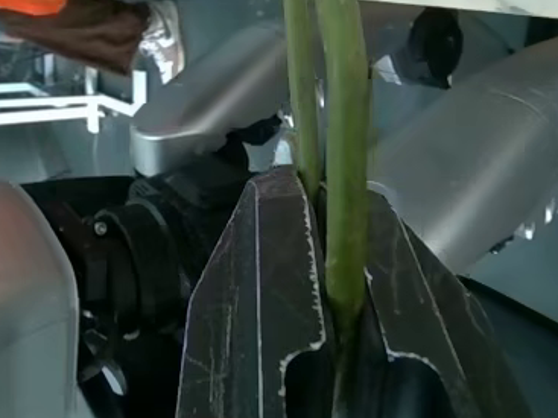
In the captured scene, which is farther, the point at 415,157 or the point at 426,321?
the point at 415,157

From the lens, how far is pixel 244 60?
54.7cm

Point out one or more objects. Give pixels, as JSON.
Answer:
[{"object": "wire", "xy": [347, 137]}]

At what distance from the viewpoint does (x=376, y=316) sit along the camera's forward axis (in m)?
0.06

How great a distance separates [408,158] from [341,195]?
0.968ft

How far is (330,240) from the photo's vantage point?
68mm

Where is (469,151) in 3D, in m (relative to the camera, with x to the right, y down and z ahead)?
(0.110, -0.034, 0.348)

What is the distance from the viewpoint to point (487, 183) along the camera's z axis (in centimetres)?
34.0

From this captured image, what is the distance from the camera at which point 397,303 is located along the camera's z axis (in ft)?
0.21

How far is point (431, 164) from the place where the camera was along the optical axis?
1.134 feet

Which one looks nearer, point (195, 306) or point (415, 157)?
point (195, 306)

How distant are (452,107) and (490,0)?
21.5 centimetres

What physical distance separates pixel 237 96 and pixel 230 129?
0.03 meters

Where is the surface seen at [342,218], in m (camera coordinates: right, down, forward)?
(0.007, 0.001, 0.067)

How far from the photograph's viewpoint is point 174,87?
21.38 inches

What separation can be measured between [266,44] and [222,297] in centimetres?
52.0

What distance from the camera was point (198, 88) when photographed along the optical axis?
53.1 centimetres
